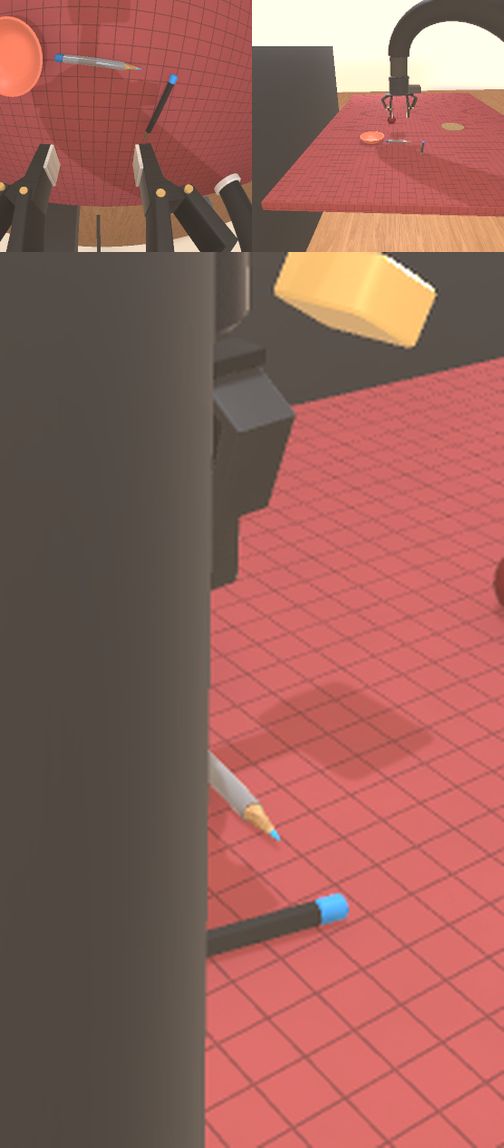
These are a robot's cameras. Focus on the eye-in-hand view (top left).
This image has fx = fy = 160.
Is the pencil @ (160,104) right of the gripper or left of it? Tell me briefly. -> Pretty sure it's right.
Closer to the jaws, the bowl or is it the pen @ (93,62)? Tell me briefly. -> The nearer one: the pen.
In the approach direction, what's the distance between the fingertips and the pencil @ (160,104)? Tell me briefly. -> I'd say 113 mm.
